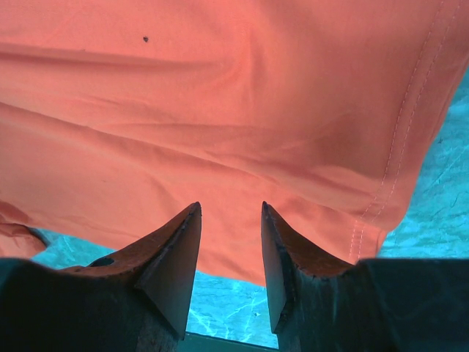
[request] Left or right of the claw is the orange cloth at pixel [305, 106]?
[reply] right
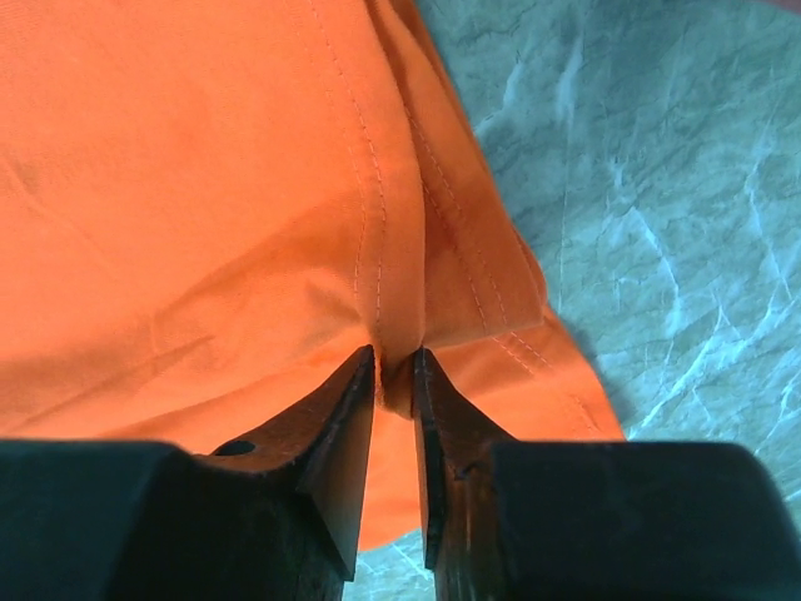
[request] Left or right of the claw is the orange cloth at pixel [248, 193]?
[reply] left
